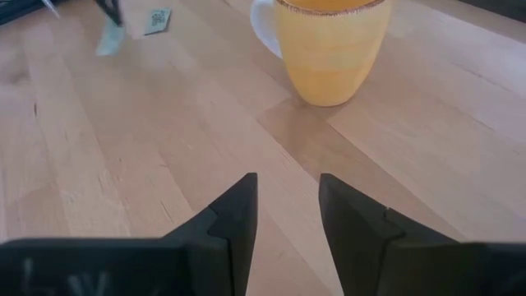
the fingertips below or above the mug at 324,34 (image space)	below
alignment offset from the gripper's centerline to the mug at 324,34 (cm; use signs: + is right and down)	2.9, -6.4
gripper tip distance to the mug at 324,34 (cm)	12.1
